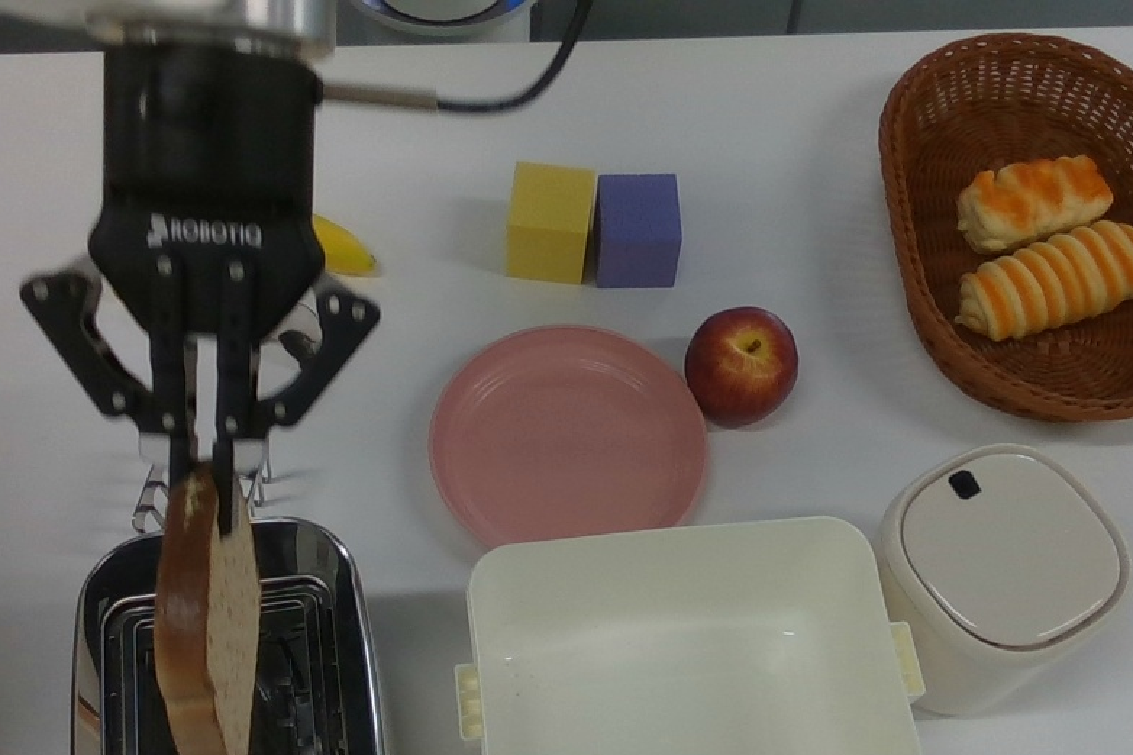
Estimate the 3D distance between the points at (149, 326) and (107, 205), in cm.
4.6
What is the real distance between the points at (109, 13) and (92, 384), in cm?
12.9
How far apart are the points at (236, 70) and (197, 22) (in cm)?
2.1
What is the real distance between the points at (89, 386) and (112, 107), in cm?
9.9
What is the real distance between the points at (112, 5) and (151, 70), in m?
0.025
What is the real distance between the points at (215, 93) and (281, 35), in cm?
3.5
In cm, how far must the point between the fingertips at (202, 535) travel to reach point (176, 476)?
2.8
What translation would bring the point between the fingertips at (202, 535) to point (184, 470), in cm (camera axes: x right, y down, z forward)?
-0.3, -2.5, -1.3
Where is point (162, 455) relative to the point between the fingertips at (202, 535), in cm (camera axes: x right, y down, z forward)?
-1.1, -3.0, -1.3
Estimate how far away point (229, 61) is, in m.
0.436
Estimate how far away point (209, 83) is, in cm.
43.6
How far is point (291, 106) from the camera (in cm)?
45.5
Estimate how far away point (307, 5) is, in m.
0.444
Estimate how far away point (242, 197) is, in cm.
45.0
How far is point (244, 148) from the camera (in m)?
0.443
